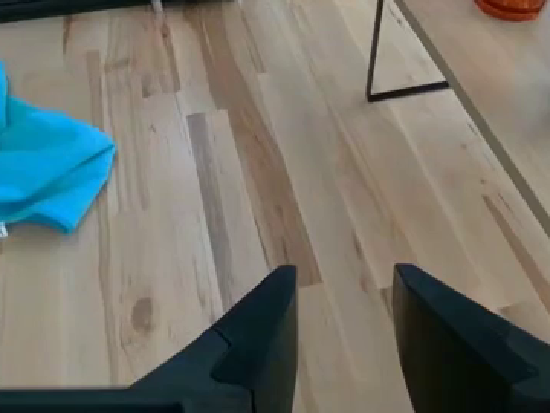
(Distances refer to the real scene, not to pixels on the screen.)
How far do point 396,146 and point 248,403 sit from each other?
0.494 m

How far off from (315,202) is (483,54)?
0.654 feet

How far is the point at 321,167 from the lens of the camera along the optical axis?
51.1 cm

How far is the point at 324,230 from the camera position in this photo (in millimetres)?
466

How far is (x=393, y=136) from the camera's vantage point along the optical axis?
0.533 meters

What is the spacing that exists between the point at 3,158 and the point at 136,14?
0.290 meters

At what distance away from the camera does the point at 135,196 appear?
0.492 metres

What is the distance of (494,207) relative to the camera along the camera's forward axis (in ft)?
1.560

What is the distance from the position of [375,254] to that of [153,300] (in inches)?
7.80

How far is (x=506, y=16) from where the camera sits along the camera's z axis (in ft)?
1.325

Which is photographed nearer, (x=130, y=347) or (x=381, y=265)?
(x=130, y=347)

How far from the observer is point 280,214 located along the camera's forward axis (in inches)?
18.78

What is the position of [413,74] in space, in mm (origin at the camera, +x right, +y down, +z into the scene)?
(168, -160, 590)

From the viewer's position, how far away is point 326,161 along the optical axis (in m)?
0.514

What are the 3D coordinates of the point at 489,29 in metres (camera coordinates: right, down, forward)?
(0.178, -0.146, 0.400)

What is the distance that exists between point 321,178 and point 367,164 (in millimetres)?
51

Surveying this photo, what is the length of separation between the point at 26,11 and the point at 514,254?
65.3 cm

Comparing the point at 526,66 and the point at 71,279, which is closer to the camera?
the point at 526,66

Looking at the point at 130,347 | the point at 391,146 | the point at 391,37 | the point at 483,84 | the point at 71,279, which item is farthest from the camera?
the point at 391,37

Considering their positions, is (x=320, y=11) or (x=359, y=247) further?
(x=320, y=11)

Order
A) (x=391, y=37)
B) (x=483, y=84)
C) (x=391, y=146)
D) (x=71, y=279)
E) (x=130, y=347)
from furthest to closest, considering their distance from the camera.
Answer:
1. (x=391, y=37)
2. (x=391, y=146)
3. (x=71, y=279)
4. (x=130, y=347)
5. (x=483, y=84)

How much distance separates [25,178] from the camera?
1.538 ft

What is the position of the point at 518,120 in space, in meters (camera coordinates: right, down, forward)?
(0.173, -0.061, 0.341)
